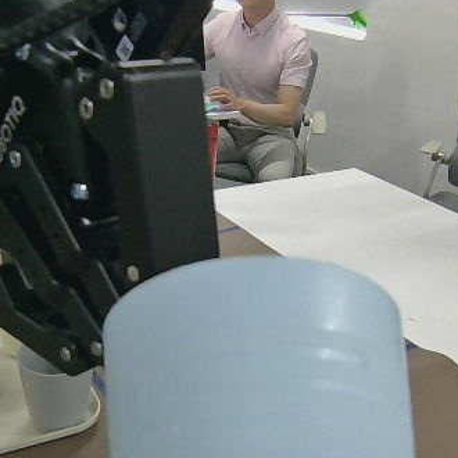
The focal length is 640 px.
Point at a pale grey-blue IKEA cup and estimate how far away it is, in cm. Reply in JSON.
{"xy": [263, 454], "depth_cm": 12.2}
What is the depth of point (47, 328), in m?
0.225
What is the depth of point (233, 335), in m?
0.129
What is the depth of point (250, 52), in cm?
266.4
